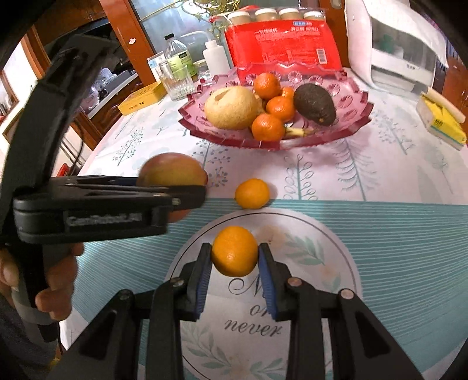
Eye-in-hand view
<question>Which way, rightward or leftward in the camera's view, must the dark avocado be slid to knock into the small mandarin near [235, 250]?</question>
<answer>Leftward.</answer>
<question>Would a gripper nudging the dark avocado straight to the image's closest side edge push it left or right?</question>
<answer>Right.</answer>
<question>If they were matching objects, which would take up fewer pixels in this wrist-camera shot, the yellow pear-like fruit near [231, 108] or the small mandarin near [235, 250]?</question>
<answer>The yellow pear-like fruit.</answer>
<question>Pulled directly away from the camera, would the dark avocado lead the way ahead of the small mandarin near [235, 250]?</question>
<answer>Yes.</answer>
